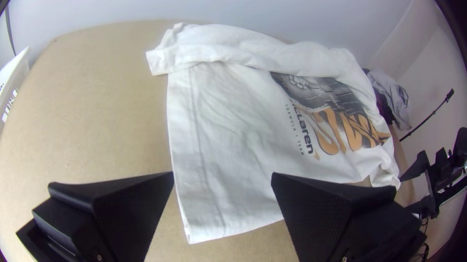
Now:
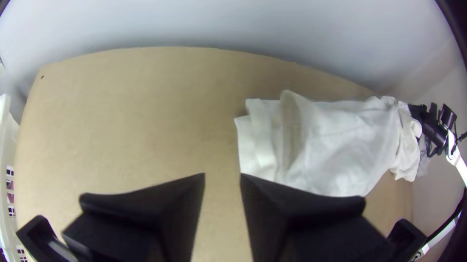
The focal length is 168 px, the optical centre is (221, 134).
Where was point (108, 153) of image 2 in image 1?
[89, 59]
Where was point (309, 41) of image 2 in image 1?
[251, 19]
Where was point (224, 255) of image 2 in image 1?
[139, 106]
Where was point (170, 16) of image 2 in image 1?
[142, 10]
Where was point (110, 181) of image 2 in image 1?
[84, 69]
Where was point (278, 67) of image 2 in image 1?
hidden
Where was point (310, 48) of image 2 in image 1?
[255, 25]
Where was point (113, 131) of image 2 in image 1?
[95, 51]
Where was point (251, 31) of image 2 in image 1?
[200, 16]
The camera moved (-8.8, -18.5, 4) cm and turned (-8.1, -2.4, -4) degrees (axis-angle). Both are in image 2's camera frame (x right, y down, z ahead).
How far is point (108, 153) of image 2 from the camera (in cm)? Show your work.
Match in image 1: (89, 59)
Lens distortion: too large to triangulate
Depth by eye: about 14.1 cm
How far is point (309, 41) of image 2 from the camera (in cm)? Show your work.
Match in image 1: (251, 19)
Lens distortion: too large to triangulate
Depth by eye: about 35.8 cm
